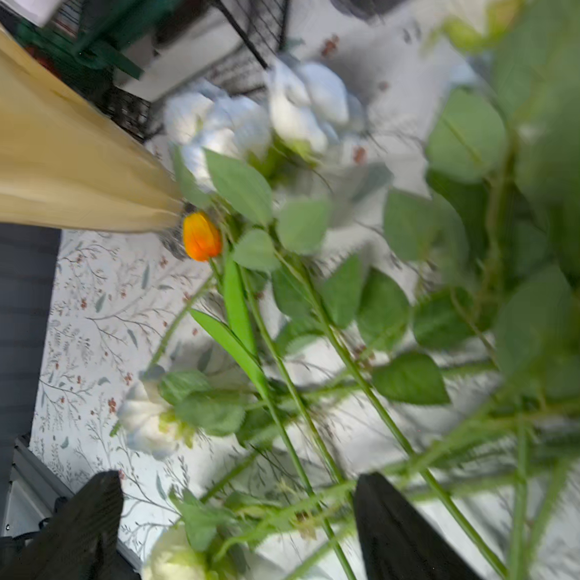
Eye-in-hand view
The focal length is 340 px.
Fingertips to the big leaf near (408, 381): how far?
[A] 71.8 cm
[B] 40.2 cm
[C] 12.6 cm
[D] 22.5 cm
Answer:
[C] 12.6 cm
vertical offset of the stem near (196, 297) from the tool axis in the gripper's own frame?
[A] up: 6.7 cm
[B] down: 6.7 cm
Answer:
[B] down: 6.7 cm
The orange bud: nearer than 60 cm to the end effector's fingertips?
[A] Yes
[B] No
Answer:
[A] Yes
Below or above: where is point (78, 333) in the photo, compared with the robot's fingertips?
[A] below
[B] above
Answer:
[B] above
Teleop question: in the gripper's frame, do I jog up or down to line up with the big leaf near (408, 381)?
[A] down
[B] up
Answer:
[A] down
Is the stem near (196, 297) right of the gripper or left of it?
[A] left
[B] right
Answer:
[A] left
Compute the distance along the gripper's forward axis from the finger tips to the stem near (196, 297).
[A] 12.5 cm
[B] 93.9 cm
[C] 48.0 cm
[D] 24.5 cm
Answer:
[D] 24.5 cm
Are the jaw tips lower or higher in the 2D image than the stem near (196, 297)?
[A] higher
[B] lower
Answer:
[B] lower
